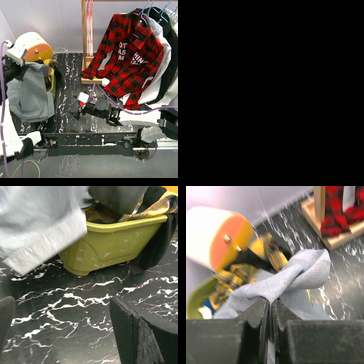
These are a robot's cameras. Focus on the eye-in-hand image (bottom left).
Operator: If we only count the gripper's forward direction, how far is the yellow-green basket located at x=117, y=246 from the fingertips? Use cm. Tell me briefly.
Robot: 19.5 cm more.
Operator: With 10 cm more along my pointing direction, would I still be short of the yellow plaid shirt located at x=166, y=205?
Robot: Yes
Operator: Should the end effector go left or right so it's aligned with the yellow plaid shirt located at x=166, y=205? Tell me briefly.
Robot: That's right.
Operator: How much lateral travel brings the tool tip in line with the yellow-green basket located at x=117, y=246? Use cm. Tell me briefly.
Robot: It's 11.0 cm right.
